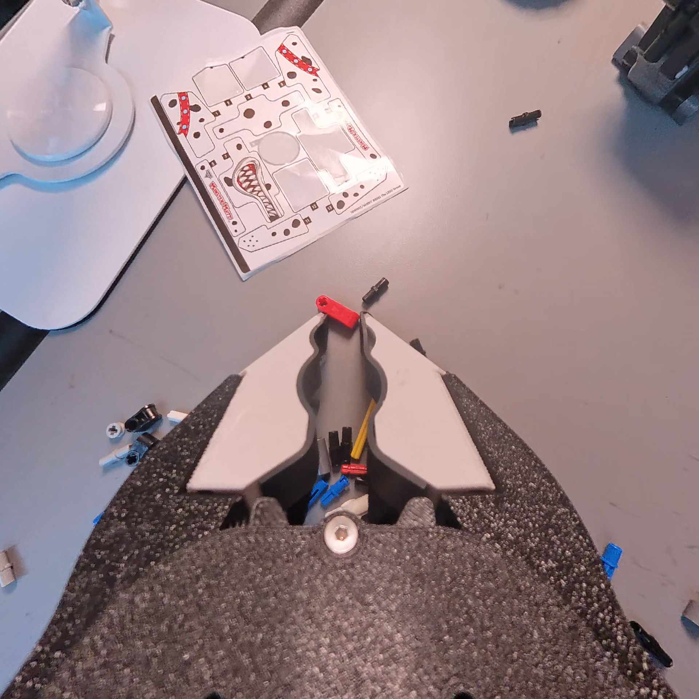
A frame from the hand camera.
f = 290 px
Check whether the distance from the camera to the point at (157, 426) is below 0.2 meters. Yes.
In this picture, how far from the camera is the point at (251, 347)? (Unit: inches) Approximately 6.1 inches.
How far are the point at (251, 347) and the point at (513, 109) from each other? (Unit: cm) Approximately 20.2 centimeters.
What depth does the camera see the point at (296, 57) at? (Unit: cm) Approximately 18.1 centimeters.
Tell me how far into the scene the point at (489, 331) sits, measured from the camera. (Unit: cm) Approximately 15.0 centimeters.
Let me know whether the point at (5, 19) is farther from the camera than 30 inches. Yes.
